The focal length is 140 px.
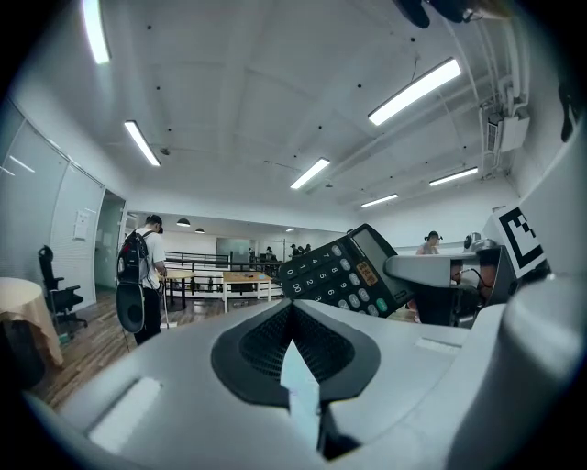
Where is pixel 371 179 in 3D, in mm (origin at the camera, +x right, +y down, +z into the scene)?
(2328, -1580, 3594)

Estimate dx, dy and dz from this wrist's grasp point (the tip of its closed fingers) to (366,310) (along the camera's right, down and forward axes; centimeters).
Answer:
(7.7, 3.6, 2.6)

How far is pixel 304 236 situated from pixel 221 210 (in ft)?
12.333

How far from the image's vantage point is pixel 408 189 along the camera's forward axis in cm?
364.9

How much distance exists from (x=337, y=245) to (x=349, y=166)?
374.9 cm

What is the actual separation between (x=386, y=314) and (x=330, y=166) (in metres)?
3.817

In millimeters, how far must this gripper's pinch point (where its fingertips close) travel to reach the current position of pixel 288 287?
60

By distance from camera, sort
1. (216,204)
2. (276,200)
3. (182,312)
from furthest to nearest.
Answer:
(276,200)
(216,204)
(182,312)

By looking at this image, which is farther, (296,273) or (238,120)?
(238,120)

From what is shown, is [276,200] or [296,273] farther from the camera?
[276,200]

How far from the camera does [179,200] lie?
2.946 m

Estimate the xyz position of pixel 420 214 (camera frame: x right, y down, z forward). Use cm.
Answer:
(435.6, -64.3, 370.5)

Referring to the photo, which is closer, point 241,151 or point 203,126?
point 203,126

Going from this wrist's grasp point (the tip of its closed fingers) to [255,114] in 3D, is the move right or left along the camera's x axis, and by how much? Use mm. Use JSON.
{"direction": "left", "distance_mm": 679}

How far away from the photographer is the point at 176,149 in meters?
2.351

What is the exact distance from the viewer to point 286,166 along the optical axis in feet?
10.881

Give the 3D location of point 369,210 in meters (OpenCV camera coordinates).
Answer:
(3.274, -0.965, 5.442)

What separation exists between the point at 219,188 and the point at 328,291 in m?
4.108

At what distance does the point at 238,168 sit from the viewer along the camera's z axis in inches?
146.07

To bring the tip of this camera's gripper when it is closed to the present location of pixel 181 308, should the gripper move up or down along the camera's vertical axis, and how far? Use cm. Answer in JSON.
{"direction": "down", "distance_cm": 146.7}

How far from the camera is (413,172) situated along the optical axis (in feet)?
9.451

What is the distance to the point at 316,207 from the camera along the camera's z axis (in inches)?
193.48

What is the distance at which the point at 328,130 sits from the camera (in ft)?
7.576

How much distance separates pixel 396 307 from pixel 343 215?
18.804 ft

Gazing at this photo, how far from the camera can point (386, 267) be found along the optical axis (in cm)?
15.2

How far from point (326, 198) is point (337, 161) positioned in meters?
2.016

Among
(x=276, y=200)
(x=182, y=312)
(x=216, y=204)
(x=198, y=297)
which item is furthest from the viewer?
(x=276, y=200)
